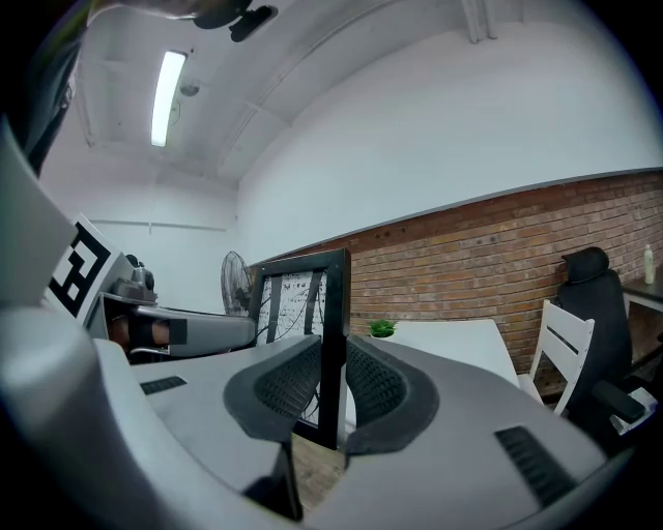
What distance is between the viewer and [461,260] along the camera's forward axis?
0.773 meters

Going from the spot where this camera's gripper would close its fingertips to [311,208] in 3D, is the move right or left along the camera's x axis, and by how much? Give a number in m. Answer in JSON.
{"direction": "left", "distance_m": 0.189}

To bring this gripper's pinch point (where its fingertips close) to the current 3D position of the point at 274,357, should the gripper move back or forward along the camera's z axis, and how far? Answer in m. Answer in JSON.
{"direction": "back", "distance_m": 0.034}

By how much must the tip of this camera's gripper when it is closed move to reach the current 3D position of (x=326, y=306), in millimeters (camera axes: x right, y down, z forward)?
(2, -18, 13)

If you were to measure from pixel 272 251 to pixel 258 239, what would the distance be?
17.43 inches

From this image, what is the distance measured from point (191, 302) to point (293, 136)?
283.2 centimetres

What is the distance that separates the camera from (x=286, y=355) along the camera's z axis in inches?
3.07

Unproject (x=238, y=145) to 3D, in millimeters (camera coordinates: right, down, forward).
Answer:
(-1385, -1708, 1799)

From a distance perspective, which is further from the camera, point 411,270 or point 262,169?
point 262,169

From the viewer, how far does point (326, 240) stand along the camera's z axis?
4.221ft

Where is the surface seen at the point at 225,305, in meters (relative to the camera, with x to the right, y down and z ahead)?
(-0.901, 0.372, 1.143)

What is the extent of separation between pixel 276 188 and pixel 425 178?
1620 millimetres

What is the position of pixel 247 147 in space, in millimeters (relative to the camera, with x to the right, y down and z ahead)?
(-1281, -1701, 1872)

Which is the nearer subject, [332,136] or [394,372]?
[394,372]

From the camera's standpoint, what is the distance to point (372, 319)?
3.765ft

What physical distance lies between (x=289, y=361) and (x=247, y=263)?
2.635 meters

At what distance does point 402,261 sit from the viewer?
100.8 centimetres

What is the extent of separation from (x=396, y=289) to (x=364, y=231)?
49.3 cm

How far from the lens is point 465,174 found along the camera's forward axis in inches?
24.76

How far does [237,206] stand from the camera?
2.663 metres

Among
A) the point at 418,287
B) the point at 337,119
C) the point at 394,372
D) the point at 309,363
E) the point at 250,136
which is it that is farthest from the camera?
the point at 250,136

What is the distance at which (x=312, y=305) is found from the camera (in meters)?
0.124

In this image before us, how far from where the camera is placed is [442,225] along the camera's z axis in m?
0.837

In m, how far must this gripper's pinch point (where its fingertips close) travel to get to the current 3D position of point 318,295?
0.032

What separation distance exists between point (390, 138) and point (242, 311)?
69.59 inches

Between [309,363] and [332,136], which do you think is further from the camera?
[332,136]

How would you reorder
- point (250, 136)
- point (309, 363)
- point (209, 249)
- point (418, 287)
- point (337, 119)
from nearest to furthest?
point (309, 363) → point (418, 287) → point (337, 119) → point (250, 136) → point (209, 249)
